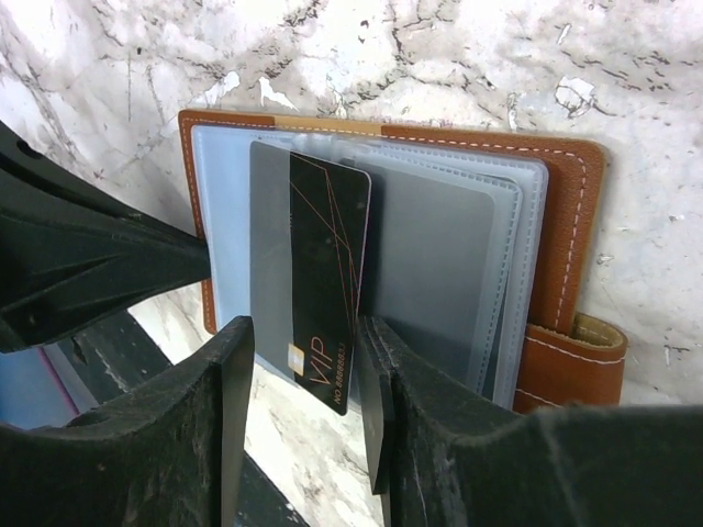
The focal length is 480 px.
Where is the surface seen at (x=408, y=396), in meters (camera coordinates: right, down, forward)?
(0.010, 0.024, 0.085)

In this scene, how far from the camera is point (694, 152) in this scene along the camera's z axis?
0.10 m

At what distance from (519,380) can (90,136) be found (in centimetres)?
25.4

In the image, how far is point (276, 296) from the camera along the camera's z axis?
17.4cm

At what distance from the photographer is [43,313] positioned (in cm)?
18.3

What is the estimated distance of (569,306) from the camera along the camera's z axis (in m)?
0.12

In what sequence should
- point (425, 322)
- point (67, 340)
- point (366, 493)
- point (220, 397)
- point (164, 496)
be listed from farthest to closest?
point (67, 340), point (366, 493), point (425, 322), point (220, 397), point (164, 496)

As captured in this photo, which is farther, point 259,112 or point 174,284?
point 174,284

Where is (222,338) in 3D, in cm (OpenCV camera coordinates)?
(-3.3, 1.9, 12.0)

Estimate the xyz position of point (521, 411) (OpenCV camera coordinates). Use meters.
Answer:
(0.045, 0.039, 0.127)

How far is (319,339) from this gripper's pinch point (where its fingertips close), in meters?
0.02

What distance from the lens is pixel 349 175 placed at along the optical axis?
13.4 centimetres

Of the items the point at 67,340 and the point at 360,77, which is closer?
the point at 360,77

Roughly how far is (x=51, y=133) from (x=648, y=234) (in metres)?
0.33

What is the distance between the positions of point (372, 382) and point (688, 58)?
3.73 inches

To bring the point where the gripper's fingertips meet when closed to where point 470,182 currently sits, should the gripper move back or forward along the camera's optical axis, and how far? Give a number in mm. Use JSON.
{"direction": "back", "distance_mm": 30}

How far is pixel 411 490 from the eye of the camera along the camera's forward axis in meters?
0.07

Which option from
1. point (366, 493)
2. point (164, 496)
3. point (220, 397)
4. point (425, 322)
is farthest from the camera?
point (366, 493)

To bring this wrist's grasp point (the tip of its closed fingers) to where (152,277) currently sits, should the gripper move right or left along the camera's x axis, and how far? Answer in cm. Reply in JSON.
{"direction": "left", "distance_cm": 6.8}

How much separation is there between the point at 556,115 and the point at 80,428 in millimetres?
112

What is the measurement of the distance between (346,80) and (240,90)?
5.0 cm

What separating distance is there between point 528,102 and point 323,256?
7.2 centimetres

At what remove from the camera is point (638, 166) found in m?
0.10

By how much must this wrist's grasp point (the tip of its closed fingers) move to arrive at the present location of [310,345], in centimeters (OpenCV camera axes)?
(-0.1, 1.0, 1.9)

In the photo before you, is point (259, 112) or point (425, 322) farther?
point (259, 112)

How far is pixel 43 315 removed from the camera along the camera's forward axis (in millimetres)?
183

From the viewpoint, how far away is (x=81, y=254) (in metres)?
0.17
